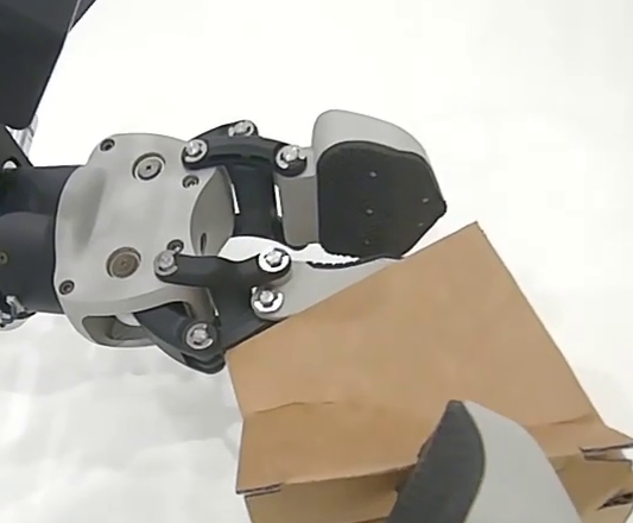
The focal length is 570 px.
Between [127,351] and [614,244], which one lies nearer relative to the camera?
[614,244]

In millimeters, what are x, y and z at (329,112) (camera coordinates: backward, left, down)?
(-206, -2, -47)

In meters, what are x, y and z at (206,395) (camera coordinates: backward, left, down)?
(-0.278, 0.055, 0.068)

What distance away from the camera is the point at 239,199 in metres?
0.223

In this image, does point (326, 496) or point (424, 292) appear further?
point (424, 292)

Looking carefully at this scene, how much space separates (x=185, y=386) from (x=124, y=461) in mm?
51

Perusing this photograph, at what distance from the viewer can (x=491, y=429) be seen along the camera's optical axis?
0.317 ft

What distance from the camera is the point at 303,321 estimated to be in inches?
7.12

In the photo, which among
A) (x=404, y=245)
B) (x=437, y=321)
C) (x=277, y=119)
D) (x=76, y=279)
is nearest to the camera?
(x=437, y=321)

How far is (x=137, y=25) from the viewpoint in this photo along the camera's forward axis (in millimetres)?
439

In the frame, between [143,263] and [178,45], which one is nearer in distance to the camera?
[143,263]

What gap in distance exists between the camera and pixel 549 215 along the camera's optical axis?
10.60 inches

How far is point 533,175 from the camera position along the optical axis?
0.920 ft

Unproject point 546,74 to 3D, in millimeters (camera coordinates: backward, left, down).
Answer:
(-303, -97, -79)

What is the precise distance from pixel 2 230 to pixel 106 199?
0.040 meters

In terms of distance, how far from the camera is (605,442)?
0.140 metres

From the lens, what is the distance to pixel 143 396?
0.288 m

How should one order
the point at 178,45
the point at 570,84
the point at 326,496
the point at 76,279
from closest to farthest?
the point at 326,496 < the point at 76,279 < the point at 570,84 < the point at 178,45

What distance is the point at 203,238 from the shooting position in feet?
0.704

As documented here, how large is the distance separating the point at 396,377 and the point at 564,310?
114 millimetres

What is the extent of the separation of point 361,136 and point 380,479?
0.348 feet

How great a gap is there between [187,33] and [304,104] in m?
0.125

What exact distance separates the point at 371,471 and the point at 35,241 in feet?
0.458
